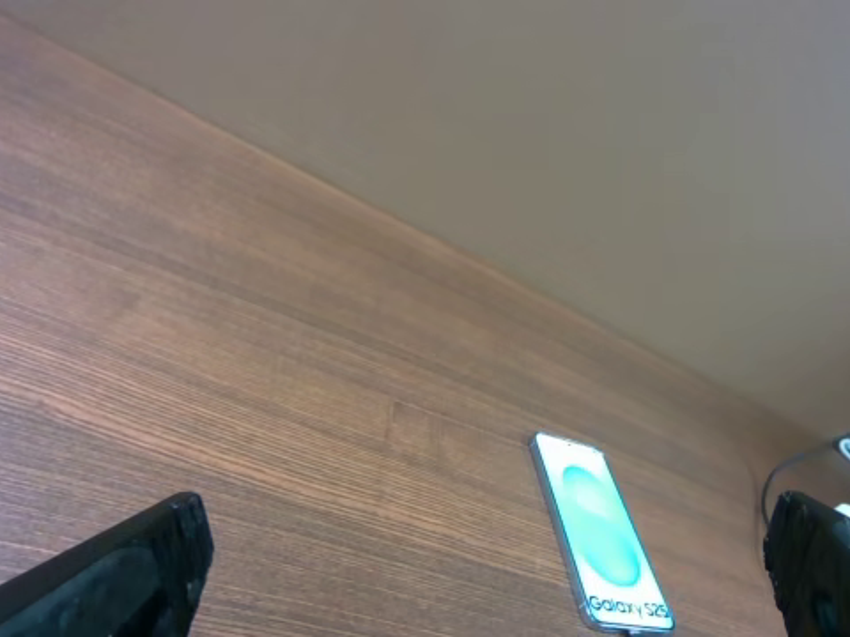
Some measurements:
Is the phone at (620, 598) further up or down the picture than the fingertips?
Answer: Down.
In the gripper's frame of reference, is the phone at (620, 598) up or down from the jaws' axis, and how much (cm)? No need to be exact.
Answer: Down 23 cm.
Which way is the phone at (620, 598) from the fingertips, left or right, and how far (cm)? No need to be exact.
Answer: Right 8 cm.
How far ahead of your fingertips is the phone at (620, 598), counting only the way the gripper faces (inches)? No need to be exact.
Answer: Approximately 6 in.
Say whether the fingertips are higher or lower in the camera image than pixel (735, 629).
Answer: Higher.
